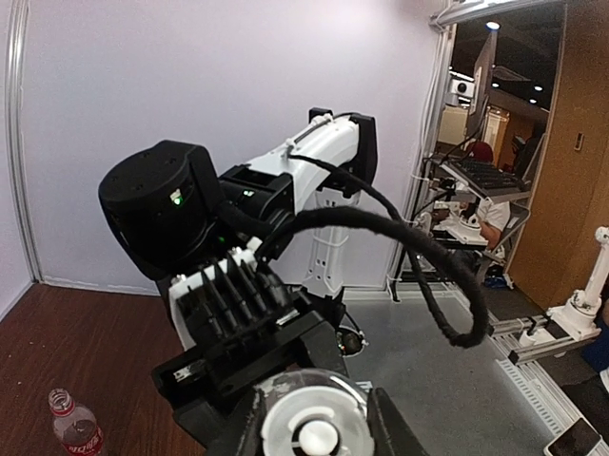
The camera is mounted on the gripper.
1. Reading this image like a line of English text, which would you reach first, the shorter bottle at column 77, row 429 or the white cap at column 318, row 437?
The shorter bottle
2. If a vertical line swept across the image from right to left, which would it hit last: the white cap at column 318, row 437 or the shorter bottle at column 77, row 429?
The shorter bottle
